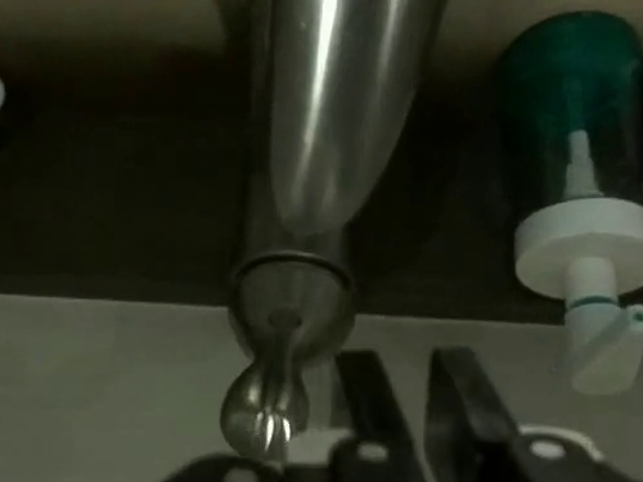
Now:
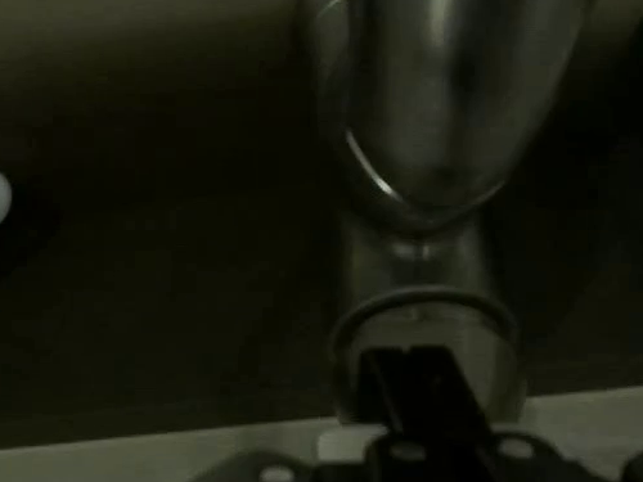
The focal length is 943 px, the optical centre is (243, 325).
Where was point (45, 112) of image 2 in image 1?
[40, 34]
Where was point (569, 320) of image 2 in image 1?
[411, 264]
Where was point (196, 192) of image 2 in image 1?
[150, 111]
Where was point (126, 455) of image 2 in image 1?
[71, 312]
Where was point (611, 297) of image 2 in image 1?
[444, 252]
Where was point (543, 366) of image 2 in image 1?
[386, 294]
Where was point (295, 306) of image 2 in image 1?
[214, 218]
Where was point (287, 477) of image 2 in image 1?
on the gripper
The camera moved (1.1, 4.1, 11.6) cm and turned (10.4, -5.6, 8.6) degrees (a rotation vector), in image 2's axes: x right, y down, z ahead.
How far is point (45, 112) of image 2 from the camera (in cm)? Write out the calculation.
In image 1: (40, 34)
Lens distortion: small
With the camera's turn undone = (40, 34) rotated by (-10.4, 5.6, -8.6) degrees = (114, 241)
Disparity in y = 241 - 112 = 129 px
Pixels from centre = 241 - 325 = -84 px
Depth = (focal length * move down - pixels from centre * move ahead) / disparity = (943 * 4.1 - (-84) * 11.6) / 129 = (3866.3 - (-974.4)) / 129 = 4840.7 / 129 = 37.5 cm
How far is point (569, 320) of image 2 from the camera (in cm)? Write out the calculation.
In image 1: (411, 264)
Lens distortion: small
With the camera's turn undone = (411, 264) rotated by (-10.4, 5.6, -8.6) degrees = (510, 404)
Disparity in y = 404 - 320 = 84 px
Pixels from centre = 404 - 325 = 79 px
Depth = (focal length * move down - pixels from centre * move ahead) / disparity = (943 * 4.1 - 79 * 11.6) / 84 = (3866.3 - 916.4) / 84 = 2949.9 / 84 = 35.1 cm
